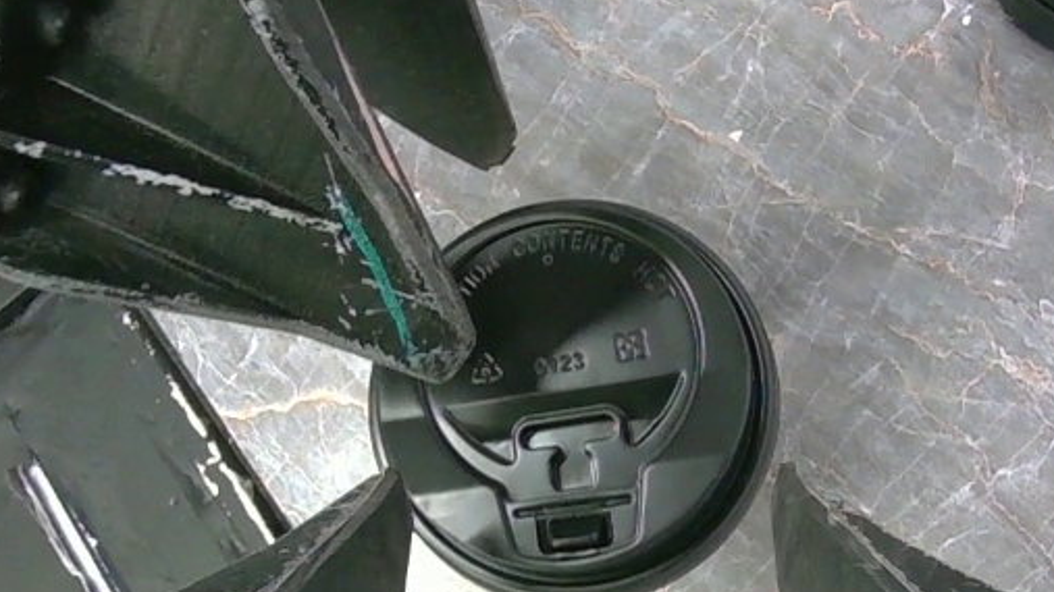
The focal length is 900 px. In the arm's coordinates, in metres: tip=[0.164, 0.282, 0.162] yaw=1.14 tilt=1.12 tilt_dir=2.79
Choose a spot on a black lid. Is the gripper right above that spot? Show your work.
Black lid: pixel (581, 451)
Where the gripper would land: (617, 509)
Gap right in the image ≈ -0.008 m
Gap up in the image ≈ 0.012 m
Image right, in the arm's axes = (cos(yaw), sin(yaw)) = (cos(1.14), sin(1.14)) = (0.418, 0.909)
Image up, in the arm's axes = (-sin(yaw), cos(yaw)) = (-0.909, 0.418)
Move = gap right · image right + gap up · image up = -0.008 · (0.418, 0.909) + 0.012 · (-0.909, 0.418) = (-0.014, -0.002) m
Goal = tip + move = (0.164, 0.282) + (-0.014, -0.002) = (0.150, 0.280) m
Distance to move = √((-0.014)² + (-0.002)²) = 0.014 m
Lined up (within 0.02 m)? 0.014 < 0.02, so yes
